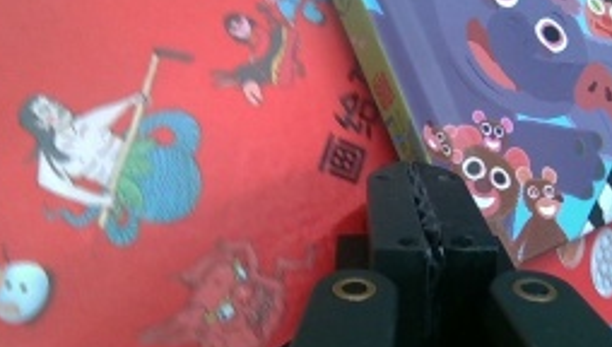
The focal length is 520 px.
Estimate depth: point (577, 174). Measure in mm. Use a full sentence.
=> Relative to the camera, point (577, 174) sits at a depth of 116 millimetres.
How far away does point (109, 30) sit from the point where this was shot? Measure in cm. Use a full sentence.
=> From the viewpoint of this photo, point (109, 30) is 10.7 centimetres away.
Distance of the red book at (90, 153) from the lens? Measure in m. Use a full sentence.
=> The distance between the lens and the red book at (90, 153) is 0.100 metres.
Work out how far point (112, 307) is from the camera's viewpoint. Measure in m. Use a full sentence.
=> Point (112, 307) appears at a camera distance of 0.094 metres.
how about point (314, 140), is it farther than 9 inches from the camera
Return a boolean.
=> False
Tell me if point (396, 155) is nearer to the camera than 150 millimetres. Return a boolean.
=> True
